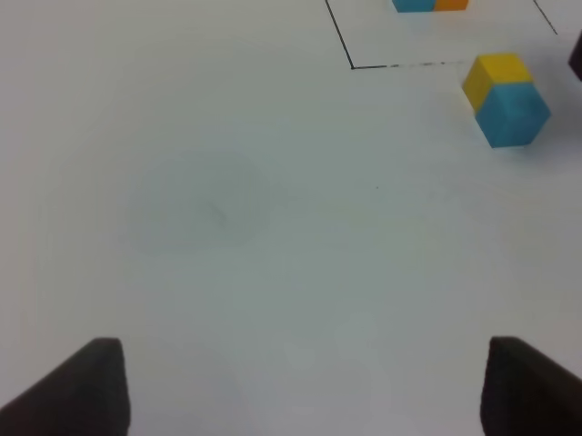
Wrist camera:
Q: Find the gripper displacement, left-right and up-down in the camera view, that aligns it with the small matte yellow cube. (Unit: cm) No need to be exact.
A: Right: 17 cm, up: 1 cm.
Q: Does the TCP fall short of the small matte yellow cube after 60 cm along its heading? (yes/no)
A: No.
